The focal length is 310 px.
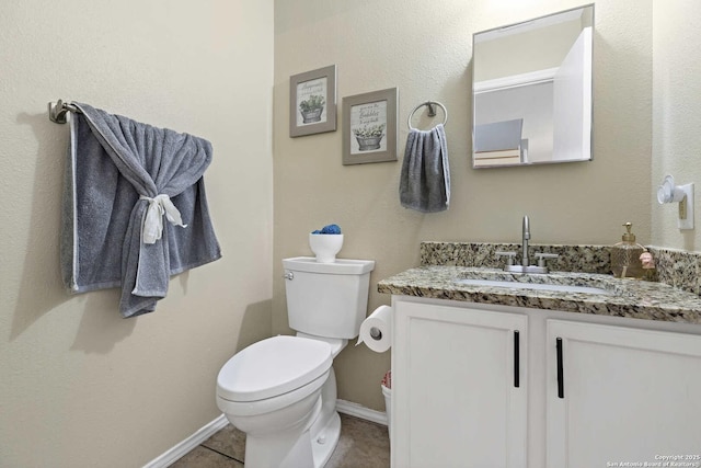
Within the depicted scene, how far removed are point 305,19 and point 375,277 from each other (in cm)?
148

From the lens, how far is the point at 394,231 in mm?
1510

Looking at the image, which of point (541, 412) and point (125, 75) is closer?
point (541, 412)

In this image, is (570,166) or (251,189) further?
(251,189)

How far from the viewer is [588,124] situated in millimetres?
1180

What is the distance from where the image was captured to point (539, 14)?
126 centimetres

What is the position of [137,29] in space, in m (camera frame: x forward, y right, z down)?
(1.17, -0.81, -0.78)

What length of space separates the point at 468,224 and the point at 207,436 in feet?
5.04

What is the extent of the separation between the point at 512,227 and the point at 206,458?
63.6 inches

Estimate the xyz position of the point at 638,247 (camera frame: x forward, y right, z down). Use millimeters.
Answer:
(1045, 970, 44)

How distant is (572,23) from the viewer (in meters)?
1.20

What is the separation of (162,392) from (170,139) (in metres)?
1.01

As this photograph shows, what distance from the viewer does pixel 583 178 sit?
3.94ft

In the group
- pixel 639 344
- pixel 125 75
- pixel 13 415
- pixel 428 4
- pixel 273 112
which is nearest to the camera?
pixel 639 344

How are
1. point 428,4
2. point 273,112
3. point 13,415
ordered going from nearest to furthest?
point 13,415, point 428,4, point 273,112

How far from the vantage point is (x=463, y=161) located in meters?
1.38

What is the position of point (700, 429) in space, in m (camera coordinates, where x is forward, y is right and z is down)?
(0.66, 0.74, 0.41)

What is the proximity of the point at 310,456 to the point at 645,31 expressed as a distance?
2.01 metres

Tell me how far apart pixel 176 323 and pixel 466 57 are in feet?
5.58

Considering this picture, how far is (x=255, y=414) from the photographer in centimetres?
97

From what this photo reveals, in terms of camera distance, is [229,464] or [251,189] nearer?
[229,464]

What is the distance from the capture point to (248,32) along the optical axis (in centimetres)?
166

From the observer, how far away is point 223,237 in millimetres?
1516
